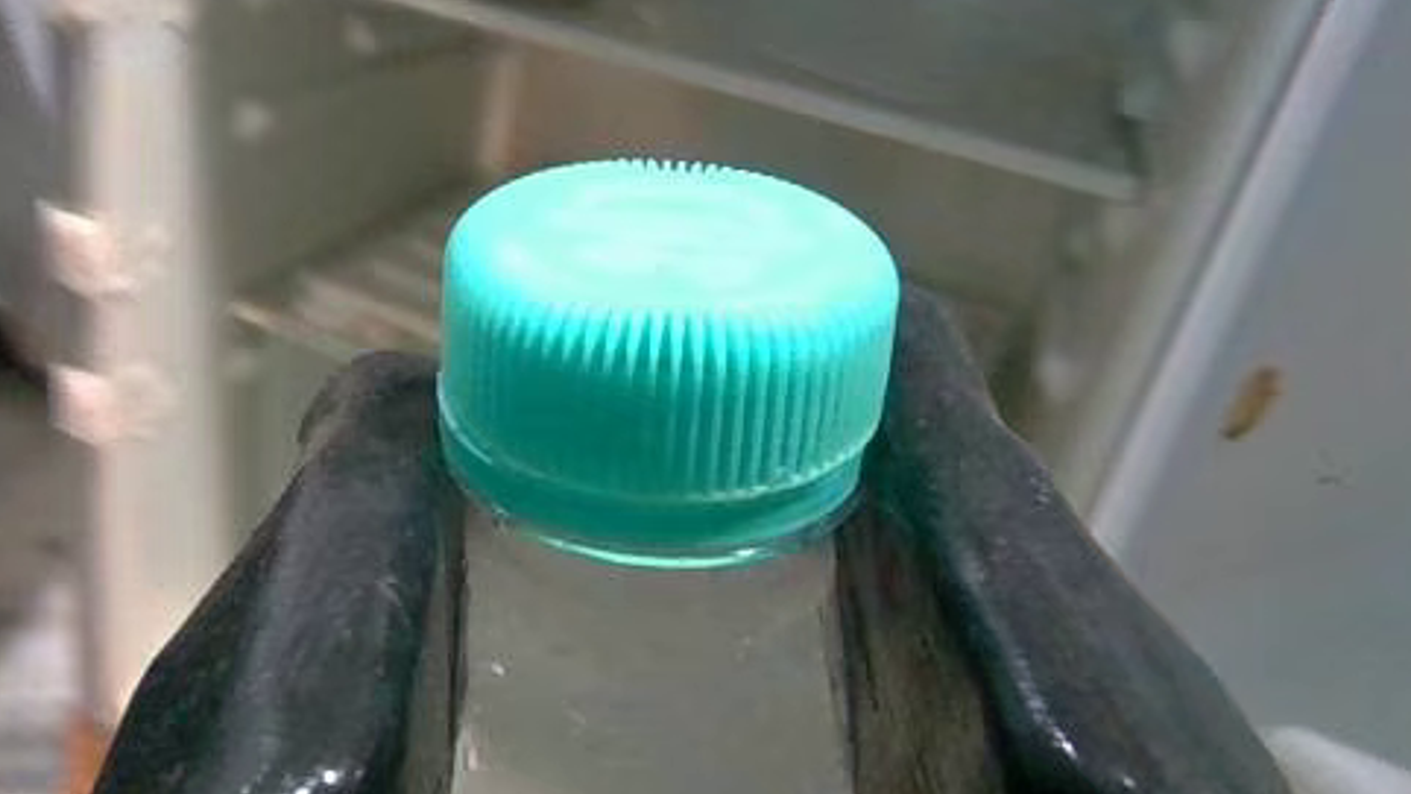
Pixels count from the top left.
Q: Edge to edge, how wide is the teal cap seen at (665, 350)?
A: 0.027 metres.
Q: Depth reading at the teal cap seen at (665, 350)?
A: 0.064 metres.
